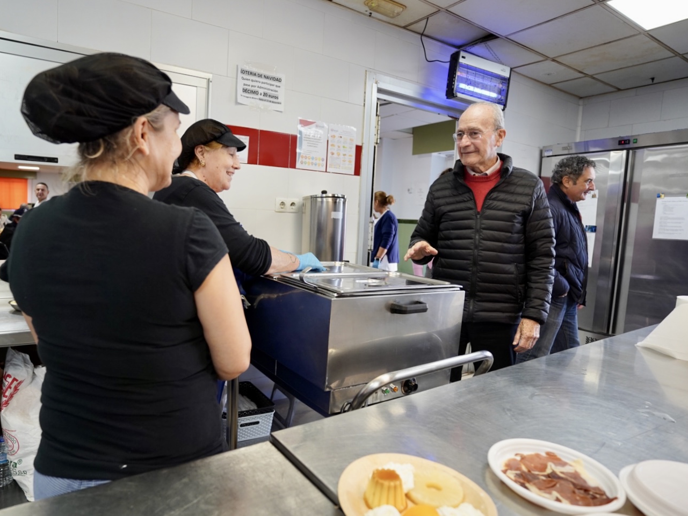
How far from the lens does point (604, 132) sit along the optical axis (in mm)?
4401

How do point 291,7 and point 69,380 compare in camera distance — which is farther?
point 291,7

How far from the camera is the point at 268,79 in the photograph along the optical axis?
2597mm

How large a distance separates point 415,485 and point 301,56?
105 inches

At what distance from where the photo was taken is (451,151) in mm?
6359

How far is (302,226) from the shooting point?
2793mm

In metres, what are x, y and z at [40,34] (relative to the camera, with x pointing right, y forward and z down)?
(-1.40, 2.02, -1.03)

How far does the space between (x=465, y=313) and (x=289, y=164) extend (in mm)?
1491

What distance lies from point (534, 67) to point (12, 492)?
4.45 meters

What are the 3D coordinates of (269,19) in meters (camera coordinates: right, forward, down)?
(-0.44, 2.57, -1.41)

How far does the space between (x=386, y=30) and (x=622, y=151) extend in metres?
2.21

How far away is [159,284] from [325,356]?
0.67m

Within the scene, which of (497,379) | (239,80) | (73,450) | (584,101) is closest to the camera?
(73,450)

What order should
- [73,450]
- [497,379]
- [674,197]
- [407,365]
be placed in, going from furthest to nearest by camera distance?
[674,197] > [407,365] > [497,379] > [73,450]

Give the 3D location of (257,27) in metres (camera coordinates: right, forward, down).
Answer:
(-0.50, 2.53, -1.34)

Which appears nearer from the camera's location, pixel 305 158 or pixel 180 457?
pixel 180 457

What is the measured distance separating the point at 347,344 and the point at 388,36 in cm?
254

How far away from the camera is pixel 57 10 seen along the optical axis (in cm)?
204

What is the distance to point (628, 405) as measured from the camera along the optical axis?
970 mm

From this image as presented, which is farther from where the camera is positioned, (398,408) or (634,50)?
(634,50)

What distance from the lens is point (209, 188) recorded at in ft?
5.15

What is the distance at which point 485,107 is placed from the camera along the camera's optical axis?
6.05 feet

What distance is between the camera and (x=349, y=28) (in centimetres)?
287
